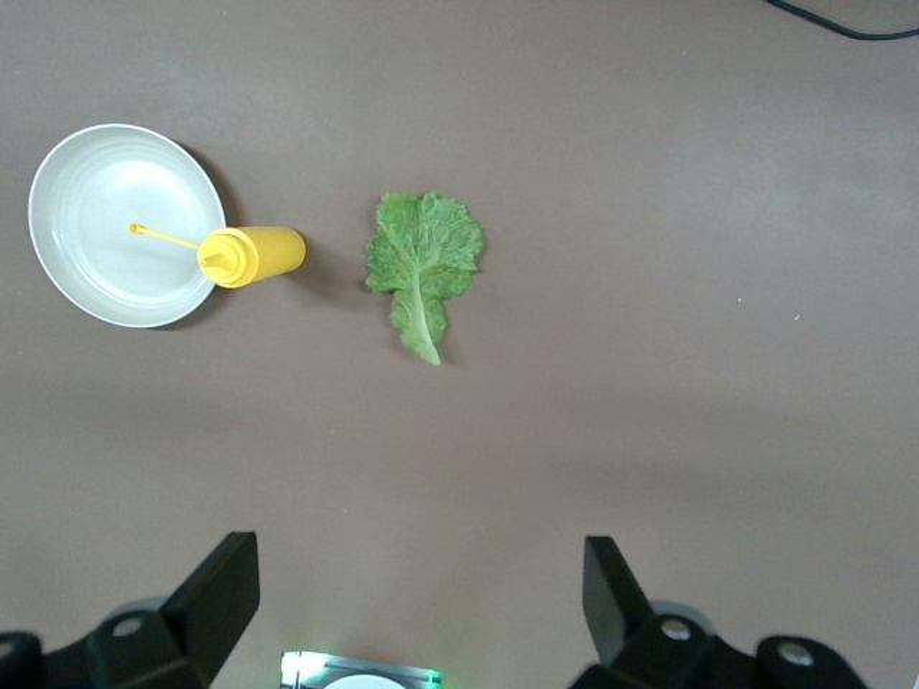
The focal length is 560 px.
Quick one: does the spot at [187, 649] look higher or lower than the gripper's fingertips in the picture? lower
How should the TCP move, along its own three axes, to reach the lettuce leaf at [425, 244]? 2.3 centimeters to the left / 11.6 centimeters up / 41.4 centimeters forward
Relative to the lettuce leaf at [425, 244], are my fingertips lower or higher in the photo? lower
